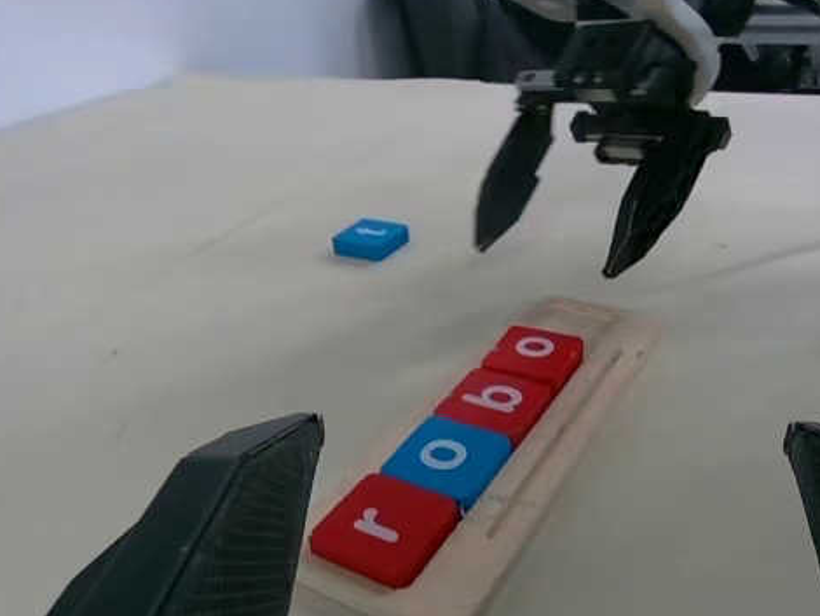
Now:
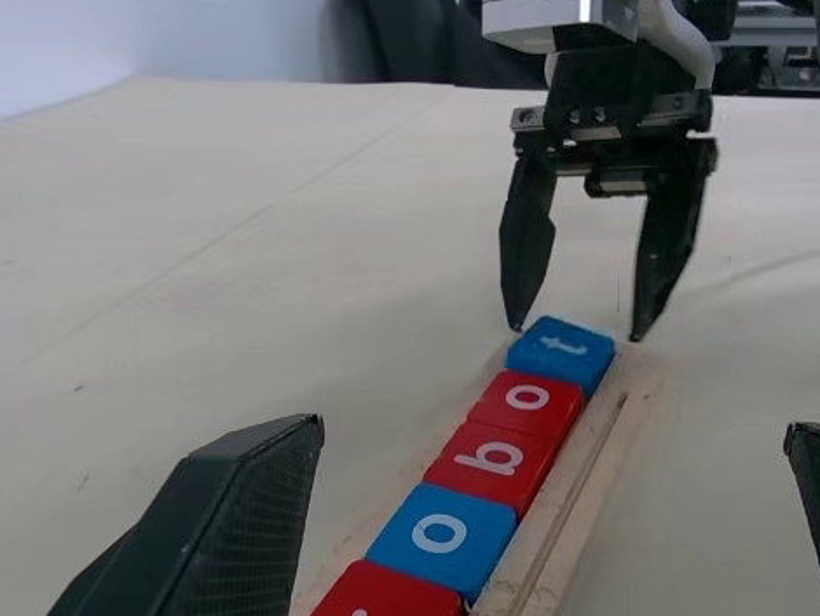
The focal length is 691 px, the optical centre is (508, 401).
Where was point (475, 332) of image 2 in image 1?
[488, 298]
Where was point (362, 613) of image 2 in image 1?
[373, 511]
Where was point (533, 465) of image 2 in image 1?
[530, 404]
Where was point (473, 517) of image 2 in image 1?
[474, 443]
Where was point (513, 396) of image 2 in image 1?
[522, 346]
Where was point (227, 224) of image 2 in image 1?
[268, 204]
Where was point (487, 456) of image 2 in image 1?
[491, 396]
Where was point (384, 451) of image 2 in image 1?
[401, 394]
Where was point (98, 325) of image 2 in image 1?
[152, 288]
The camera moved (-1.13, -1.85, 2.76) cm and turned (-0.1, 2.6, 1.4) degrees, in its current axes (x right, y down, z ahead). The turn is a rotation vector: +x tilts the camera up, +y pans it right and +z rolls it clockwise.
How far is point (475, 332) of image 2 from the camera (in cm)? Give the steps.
Match in image 1: (488, 298)
Lens distortion: small
With the camera's turn undone = (488, 298) rotated by (0.1, -2.6, -1.4) degrees = (454, 297)
Disparity in y = 297 - 332 = -35 px
Pixels from centre = 297 - 401 = -104 px
Depth = (focal length · move down - pixels from centre · move ahead) / disparity = (691 · (-1.85) - (-104) · 2.76) / (-35) = (-1278.35 - (-287.04)) / (-35) = -991.31 / (-35) = 28.3 cm
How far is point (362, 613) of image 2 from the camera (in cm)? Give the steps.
Match in image 1: (373, 511)
Lens distortion: small
With the camera's turn undone = (373, 511) rotated by (0.1, -2.6, -1.4) degrees = (343, 515)
Disparity in y = 515 - 613 = -98 px
Pixels from centre = 515 - 401 = 114 px
Depth = (focal length · move down - pixels from centre · move ahead) / disparity = (691 · (-1.85) - 114 · 2.76) / (-98) = (-1278.35 - 314.64) / (-98) = -1592.99 / (-98) = 16.3 cm
